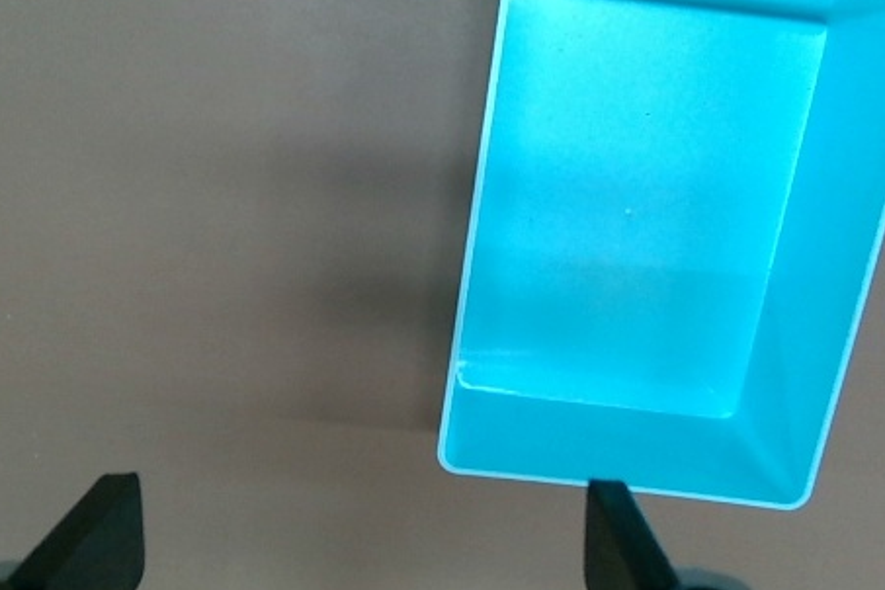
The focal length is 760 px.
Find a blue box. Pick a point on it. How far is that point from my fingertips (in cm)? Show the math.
Where the fingertips would meet: pixel (371, 499), depth ≈ 16.4 cm
Blue box: pixel (696, 133), depth ≈ 52.2 cm
Ahead = object depth - fingertip depth = 52.2 - 16.4 = 35.8 cm
Right of the fingertips ≈ 20.1 cm
Down from the fingertips ≈ -12.2 cm
Straight-line distance = √(ahead² + right² + down²) = √(35.8² + 20.1² + (-12.2)²) = 42.8 cm
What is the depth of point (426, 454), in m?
0.584
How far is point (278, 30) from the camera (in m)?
0.509
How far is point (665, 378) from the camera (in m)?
0.565
